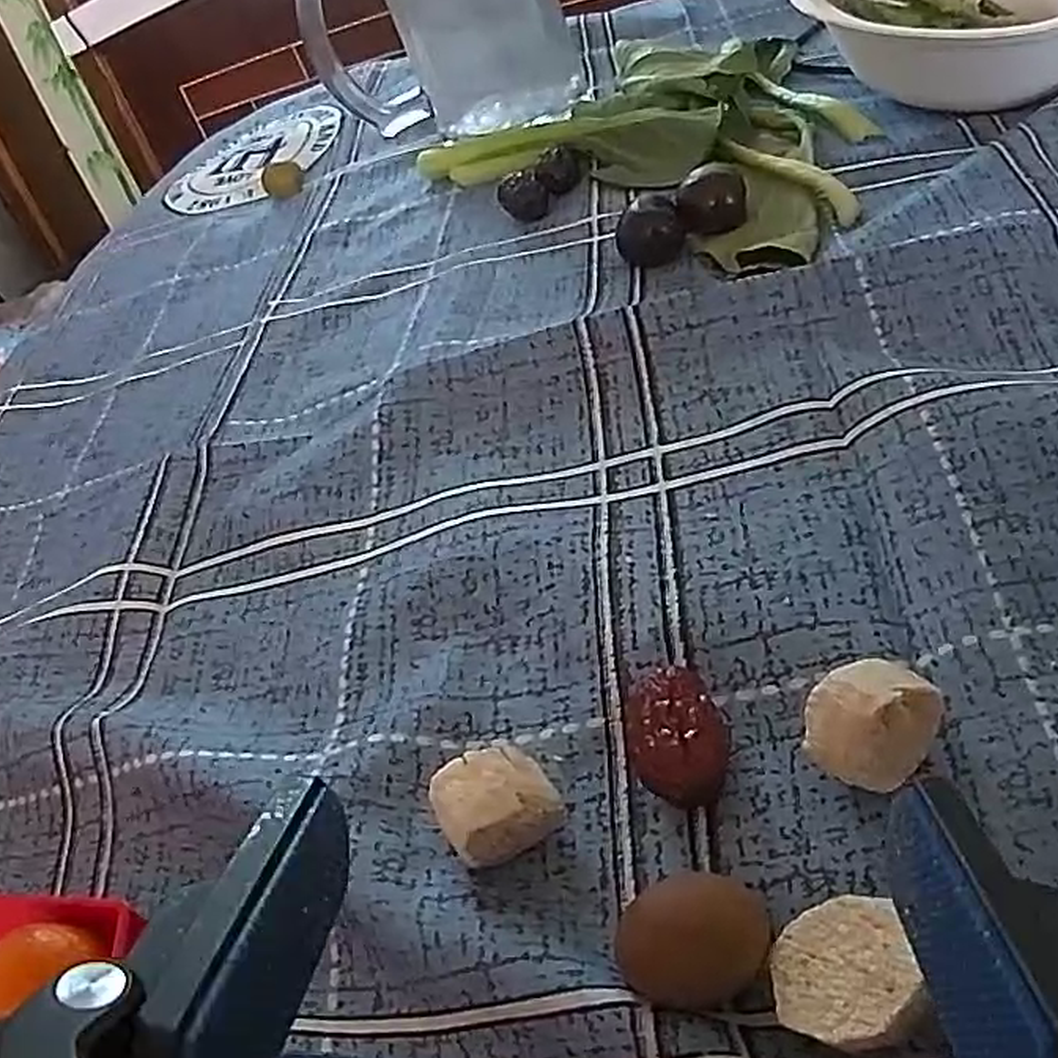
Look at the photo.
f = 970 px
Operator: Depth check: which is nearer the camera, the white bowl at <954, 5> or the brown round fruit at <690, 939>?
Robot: brown round fruit
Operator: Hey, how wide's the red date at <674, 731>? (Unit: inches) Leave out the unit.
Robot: 0.8
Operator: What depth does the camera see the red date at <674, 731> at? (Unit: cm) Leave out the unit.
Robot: 18.2
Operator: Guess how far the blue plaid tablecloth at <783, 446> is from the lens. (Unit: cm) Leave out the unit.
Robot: 24.7
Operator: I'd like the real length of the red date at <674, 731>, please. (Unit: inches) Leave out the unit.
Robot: 1.1
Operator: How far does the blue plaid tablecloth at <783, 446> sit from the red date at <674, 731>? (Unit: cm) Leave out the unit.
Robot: 9.4
